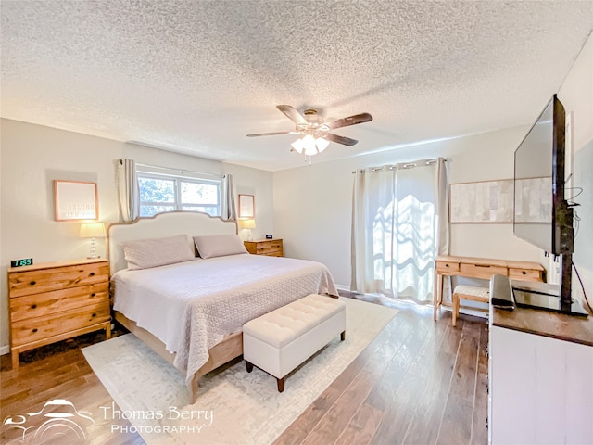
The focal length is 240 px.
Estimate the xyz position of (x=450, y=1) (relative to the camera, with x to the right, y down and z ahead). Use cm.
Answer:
(75, -107, 118)

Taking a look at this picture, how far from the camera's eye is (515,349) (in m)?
1.14

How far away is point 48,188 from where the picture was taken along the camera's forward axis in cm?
278

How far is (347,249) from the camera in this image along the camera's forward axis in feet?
14.9

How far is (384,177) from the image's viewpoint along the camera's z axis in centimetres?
398

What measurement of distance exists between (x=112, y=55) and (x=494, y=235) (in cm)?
422

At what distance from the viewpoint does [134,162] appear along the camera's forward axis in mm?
3424

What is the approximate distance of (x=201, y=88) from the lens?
200cm

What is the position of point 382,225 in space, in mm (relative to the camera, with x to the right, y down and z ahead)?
(1424, 54, 4055)

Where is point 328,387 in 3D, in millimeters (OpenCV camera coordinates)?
(257, 1329, 1961)

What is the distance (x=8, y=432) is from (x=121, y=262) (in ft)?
6.20

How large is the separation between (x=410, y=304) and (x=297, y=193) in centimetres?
293

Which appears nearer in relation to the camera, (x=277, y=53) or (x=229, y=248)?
(x=277, y=53)

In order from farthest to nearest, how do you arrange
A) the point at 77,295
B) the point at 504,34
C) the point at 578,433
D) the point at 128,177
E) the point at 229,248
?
the point at 229,248 → the point at 128,177 → the point at 77,295 → the point at 504,34 → the point at 578,433

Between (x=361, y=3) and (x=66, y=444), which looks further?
(x=66, y=444)

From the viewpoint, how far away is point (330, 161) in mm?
4664

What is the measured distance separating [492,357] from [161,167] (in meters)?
4.25

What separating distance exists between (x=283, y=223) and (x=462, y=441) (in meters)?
4.42

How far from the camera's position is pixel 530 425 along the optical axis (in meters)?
1.11

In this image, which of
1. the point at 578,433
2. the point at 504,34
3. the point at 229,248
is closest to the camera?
the point at 578,433

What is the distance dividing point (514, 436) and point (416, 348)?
1.43 meters

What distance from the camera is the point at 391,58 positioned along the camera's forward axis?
162cm

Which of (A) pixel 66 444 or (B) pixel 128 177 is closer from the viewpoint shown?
(A) pixel 66 444
